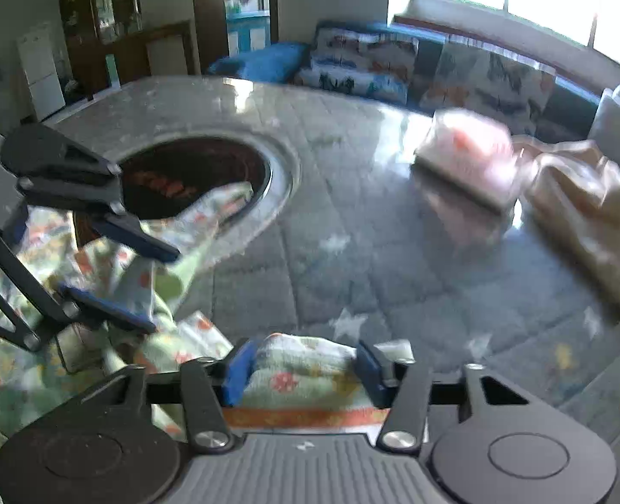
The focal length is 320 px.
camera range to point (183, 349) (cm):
16
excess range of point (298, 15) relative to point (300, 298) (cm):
150
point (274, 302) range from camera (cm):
21
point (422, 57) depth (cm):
141
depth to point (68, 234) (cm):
25
